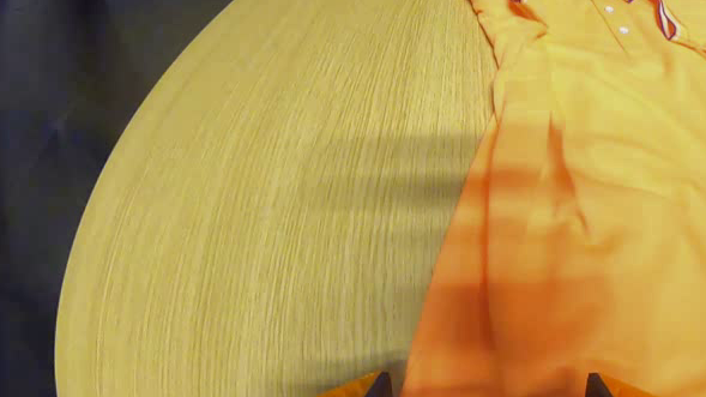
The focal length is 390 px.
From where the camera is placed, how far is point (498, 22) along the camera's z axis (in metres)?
0.319

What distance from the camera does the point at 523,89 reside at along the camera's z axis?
25.8 centimetres

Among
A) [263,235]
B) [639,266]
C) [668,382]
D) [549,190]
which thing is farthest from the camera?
[263,235]

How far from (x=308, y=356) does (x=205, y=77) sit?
0.367 m

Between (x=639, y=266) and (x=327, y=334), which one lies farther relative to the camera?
(x=327, y=334)

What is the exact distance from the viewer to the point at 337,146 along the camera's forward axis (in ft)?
0.922

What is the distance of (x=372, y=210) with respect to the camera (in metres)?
0.242

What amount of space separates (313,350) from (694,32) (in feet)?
1.579

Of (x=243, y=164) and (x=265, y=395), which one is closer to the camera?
(x=265, y=395)

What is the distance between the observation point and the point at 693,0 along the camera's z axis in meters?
0.293

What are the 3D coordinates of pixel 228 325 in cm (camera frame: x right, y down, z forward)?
(-8.6, 8.7, 22.8)

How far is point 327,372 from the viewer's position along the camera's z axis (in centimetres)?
19.3

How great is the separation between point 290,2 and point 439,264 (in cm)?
46.9

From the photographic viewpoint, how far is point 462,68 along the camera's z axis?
297mm

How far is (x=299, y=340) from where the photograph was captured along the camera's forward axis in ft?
0.685

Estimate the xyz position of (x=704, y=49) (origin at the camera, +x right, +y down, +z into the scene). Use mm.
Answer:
(331, -190, 239)

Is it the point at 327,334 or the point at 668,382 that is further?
the point at 327,334

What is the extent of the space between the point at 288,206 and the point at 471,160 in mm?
129

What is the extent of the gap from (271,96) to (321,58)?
0.218 ft

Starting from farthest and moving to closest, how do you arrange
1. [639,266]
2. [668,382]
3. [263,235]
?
[263,235] > [639,266] > [668,382]

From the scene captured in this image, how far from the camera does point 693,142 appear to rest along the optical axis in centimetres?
19.2

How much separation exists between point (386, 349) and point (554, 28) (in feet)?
1.130

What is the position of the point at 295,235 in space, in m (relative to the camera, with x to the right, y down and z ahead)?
(-0.038, 0.026, 0.248)
